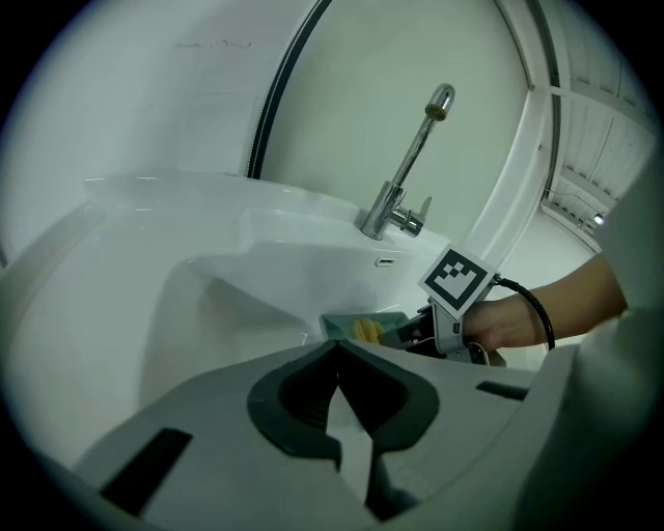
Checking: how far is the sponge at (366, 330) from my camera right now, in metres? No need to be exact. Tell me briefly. The sponge at (366, 330) sits 0.25 metres from the camera.
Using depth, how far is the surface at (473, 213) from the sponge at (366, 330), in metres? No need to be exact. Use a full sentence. From the surface at (473, 213) to the sponge at (366, 330) it is 1.30 metres.
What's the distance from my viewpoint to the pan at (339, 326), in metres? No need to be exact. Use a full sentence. The z-distance from the camera to the pan at (339, 326) is 0.25 metres.
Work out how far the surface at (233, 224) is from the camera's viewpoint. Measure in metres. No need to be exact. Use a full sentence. The image puts the surface at (233, 224) at a depth of 0.18 metres.
